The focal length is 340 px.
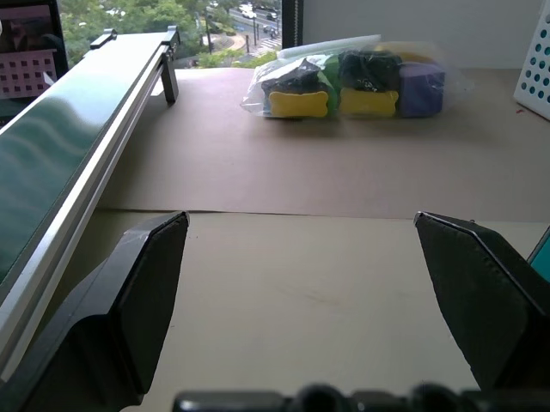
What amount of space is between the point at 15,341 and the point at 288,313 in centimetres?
13.3

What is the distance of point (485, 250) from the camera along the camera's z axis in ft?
0.238

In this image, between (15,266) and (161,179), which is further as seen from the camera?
(161,179)

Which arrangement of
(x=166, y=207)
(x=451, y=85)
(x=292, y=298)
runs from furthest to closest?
(x=451, y=85) > (x=166, y=207) > (x=292, y=298)

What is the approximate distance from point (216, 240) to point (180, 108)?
0.868 ft

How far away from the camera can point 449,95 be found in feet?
1.272

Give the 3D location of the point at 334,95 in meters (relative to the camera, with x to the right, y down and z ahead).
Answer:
(0.068, -0.128, 0.386)

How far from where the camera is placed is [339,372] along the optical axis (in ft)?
0.548

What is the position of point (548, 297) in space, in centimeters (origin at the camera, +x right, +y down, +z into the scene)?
(5.0, 1.7, 6.1)

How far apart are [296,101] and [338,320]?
0.898 ft

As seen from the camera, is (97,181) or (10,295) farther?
(97,181)

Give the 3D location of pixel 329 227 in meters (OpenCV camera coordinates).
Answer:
(0.041, 0.015, 0.258)

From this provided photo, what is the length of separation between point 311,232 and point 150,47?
319 mm

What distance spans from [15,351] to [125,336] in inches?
5.29

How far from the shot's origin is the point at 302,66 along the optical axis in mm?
373

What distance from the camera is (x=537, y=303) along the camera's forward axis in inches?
2.35

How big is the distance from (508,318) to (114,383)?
0.077 meters

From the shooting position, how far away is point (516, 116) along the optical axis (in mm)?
405

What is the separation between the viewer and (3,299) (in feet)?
0.473

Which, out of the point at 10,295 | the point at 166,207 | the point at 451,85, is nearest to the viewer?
the point at 10,295

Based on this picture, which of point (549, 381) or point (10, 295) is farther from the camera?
point (10, 295)

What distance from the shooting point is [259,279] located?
0.217 m

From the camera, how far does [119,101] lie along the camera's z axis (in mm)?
296
